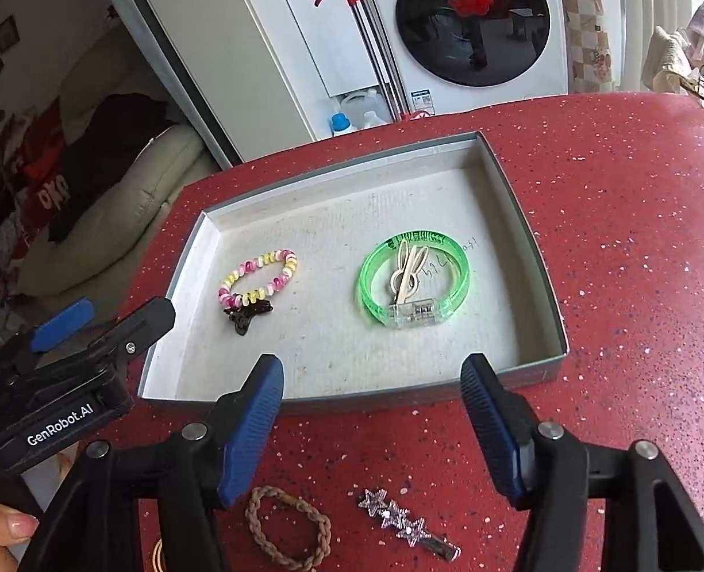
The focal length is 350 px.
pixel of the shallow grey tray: column 547, row 341
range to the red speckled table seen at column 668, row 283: 17 cm.
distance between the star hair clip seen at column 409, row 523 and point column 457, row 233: 20 cm.
